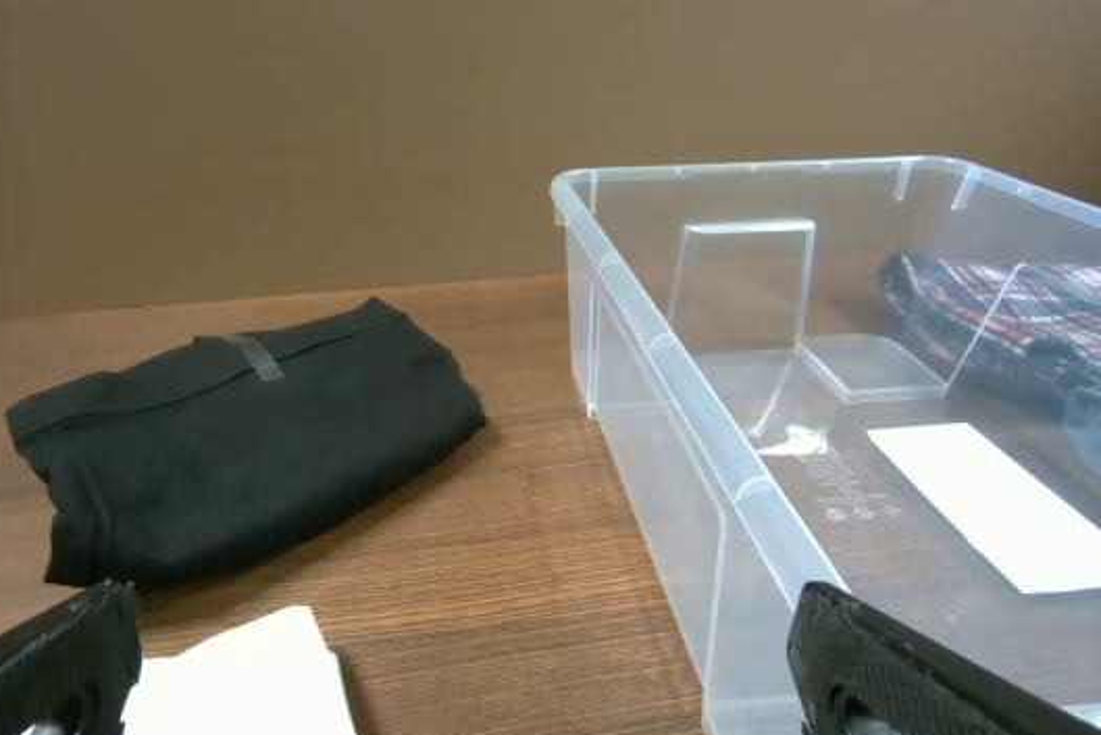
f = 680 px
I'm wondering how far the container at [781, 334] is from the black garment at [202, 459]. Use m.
Around 0.40 meters, point to point.
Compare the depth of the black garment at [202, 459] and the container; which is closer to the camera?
Closer: the black garment
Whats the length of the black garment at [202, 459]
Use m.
I'd put the black garment at [202, 459] at 0.22 meters.
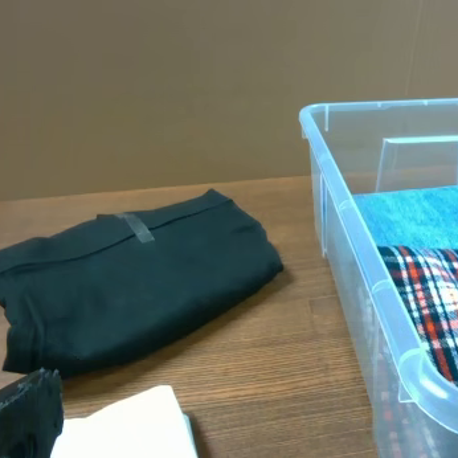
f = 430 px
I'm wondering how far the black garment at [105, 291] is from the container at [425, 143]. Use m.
Around 0.36 meters, point to point.
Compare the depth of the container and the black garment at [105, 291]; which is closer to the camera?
Closer: the black garment
